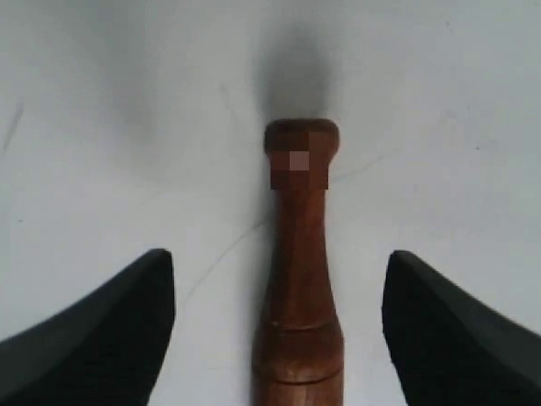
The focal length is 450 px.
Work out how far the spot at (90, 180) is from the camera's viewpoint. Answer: 155 millimetres
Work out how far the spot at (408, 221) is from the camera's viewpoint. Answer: 165 millimetres
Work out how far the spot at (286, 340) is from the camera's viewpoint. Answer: 142 millimetres
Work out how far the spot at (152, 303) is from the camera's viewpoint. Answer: 103 millimetres
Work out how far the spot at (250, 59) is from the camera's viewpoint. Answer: 150 millimetres
